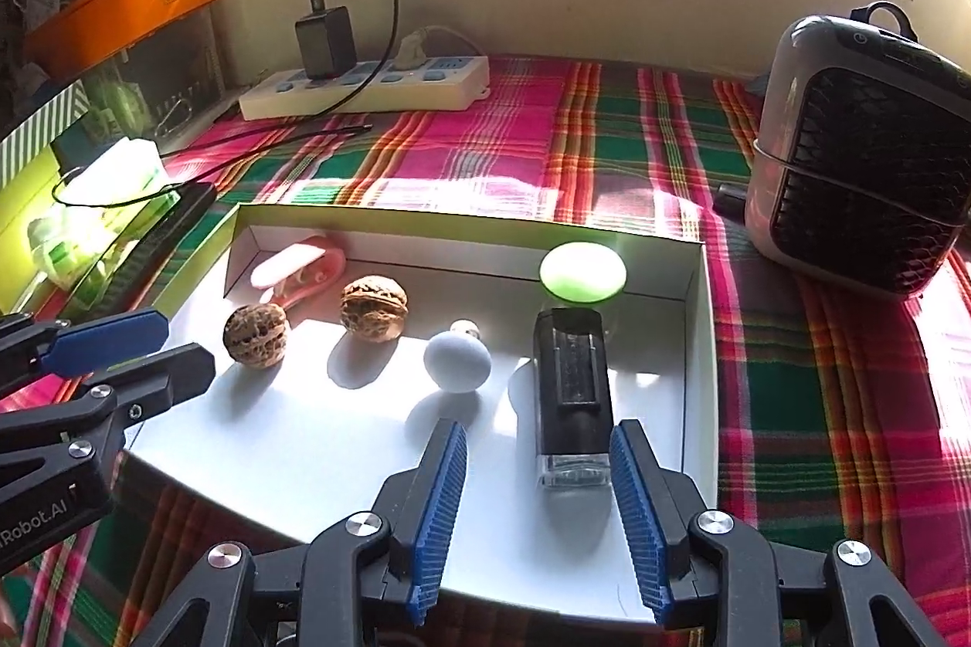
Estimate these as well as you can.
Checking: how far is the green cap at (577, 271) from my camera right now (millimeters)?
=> around 182 millimeters
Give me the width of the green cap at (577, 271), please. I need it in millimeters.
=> around 34 millimeters
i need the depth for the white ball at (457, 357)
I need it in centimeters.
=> around 16.9 centimeters
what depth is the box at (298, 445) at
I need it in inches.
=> around 6.6 inches
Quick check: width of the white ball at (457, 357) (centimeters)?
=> around 2.3 centimeters
